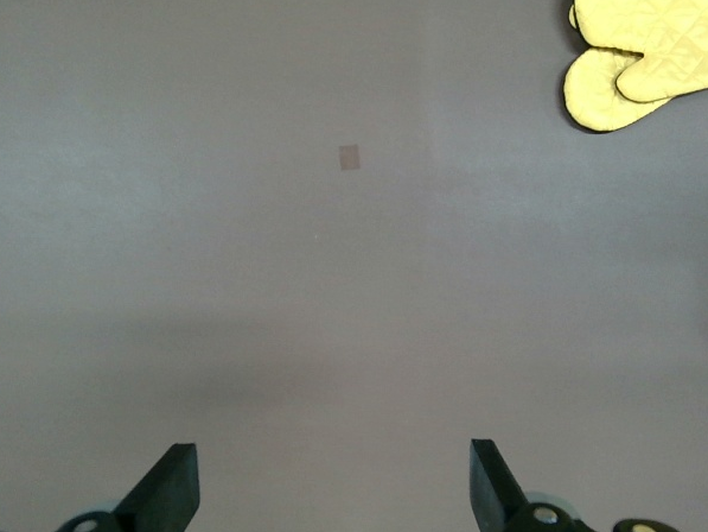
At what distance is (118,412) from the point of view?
592 millimetres

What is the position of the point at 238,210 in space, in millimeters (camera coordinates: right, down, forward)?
(-141, -67, 570)

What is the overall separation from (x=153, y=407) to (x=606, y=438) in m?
0.58

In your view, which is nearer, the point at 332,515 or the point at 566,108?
the point at 566,108

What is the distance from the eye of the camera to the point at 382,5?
54.9 cm

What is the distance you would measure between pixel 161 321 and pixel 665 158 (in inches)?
25.84

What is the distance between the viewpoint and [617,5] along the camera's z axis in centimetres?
51.0

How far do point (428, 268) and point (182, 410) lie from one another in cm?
36.3

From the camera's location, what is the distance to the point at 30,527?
1.987ft

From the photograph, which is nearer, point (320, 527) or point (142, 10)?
point (142, 10)

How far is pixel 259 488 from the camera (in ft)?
1.95

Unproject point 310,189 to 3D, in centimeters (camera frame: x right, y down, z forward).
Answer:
(-5.3, -9.3, 56.5)

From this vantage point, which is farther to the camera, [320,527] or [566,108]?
[320,527]

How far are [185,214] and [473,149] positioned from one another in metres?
0.36

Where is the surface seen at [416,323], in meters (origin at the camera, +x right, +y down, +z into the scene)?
(0.079, 0.072, 0.573)

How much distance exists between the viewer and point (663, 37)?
514 millimetres

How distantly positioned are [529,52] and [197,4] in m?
0.40

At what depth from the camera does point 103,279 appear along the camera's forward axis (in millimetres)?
581

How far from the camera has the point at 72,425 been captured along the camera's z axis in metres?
0.59

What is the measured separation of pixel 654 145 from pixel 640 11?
151mm

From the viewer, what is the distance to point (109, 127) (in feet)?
1.86
